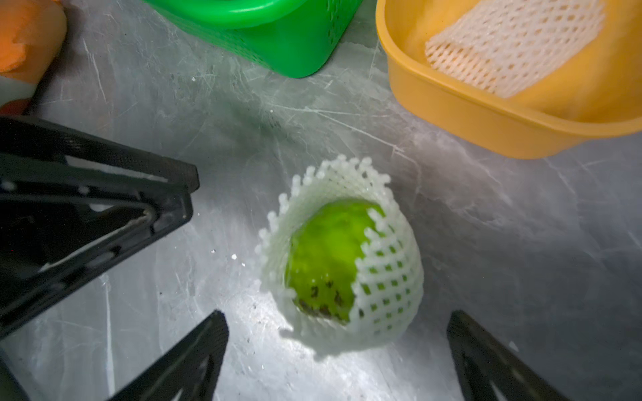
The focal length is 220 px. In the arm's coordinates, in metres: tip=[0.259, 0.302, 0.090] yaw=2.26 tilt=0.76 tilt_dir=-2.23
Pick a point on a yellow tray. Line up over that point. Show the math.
Yellow tray: pixel (582, 105)
Going straight down, the gripper lands at: (353, 297)
Error right in the image ~ 0.169 m
Error up in the image ~ 0.126 m
Image right, in the arm's axes = (cos(yaw), sin(yaw)) = (cos(2.26), sin(2.26)) = (-0.636, 0.772)
Image up, in the arm's axes = (-sin(yaw), cos(yaw)) = (-0.772, -0.636)
Move = error right * image right + error up * image up = 0.169 * (-0.636, 0.772) + 0.126 * (-0.772, -0.636) = (-0.205, 0.050) m
Goal = tip + move = (0.259, 0.302) + (-0.205, 0.050) = (0.054, 0.352) m
Distance to move = sqrt((-0.205)**2 + 0.050**2) = 0.211 m
Lined up before moving (within 0.02 m)? 0.211 >= 0.02, so no
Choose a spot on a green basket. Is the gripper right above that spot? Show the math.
Green basket: pixel (284, 34)
Going straight down, the gripper lands at: (353, 297)
Error right in the image ~ -0.036 m
Error up in the image ~ 0.164 m
Image right, in the arm's axes = (cos(yaw), sin(yaw)) = (cos(2.26), sin(2.26)) = (-0.636, 0.772)
Image up, in the arm's axes = (-sin(yaw), cos(yaw)) = (-0.772, -0.636)
Move = error right * image right + error up * image up = -0.036 * (-0.636, 0.772) + 0.164 * (-0.772, -0.636) = (-0.104, -0.132) m
Goal = tip + move = (0.259, 0.302) + (-0.104, -0.132) = (0.155, 0.170) m
Distance to move = sqrt((-0.104)**2 + (-0.132)**2) = 0.168 m
Lined up (within 0.02 m)? 0.168 >= 0.02, so no
